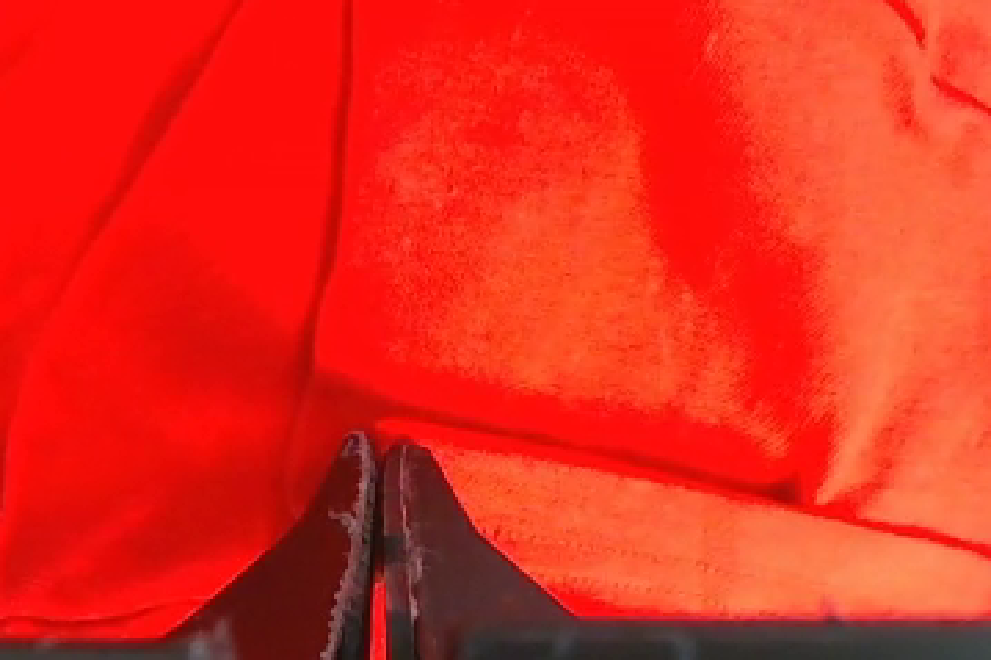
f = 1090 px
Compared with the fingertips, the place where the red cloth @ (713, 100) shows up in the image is higher.
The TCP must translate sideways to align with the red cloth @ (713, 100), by 45 mm right.
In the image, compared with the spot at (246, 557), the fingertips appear higher.
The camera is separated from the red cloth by 148 mm.
